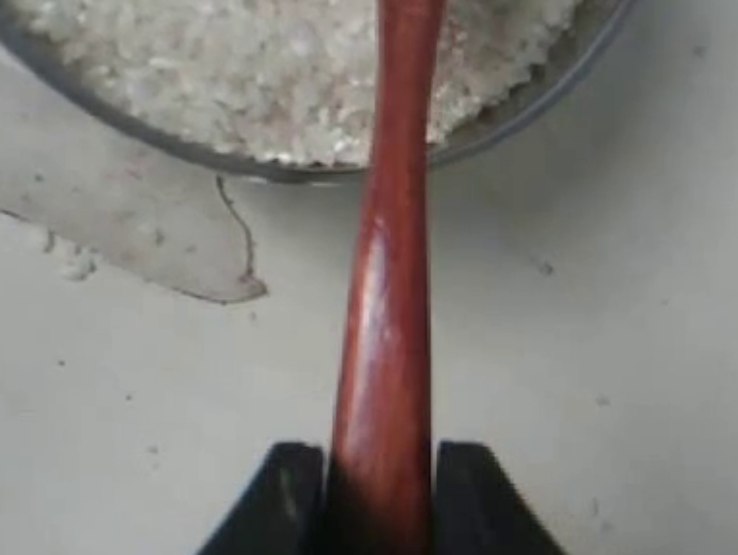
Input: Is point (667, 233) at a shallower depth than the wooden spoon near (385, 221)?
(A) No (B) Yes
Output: (A) No
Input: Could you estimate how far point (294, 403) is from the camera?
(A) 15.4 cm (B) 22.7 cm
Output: (B) 22.7 cm
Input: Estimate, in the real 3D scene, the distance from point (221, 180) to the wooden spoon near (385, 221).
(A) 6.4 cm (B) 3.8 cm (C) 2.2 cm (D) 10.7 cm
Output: (D) 10.7 cm
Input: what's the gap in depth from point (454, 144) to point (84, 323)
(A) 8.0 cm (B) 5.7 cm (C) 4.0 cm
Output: (C) 4.0 cm
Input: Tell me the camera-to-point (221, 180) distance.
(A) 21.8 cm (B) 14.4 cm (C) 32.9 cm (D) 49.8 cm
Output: (A) 21.8 cm
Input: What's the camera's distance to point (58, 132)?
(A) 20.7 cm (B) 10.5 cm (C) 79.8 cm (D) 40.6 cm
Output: (A) 20.7 cm
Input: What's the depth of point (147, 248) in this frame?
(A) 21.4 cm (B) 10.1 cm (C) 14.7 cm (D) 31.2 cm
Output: (A) 21.4 cm
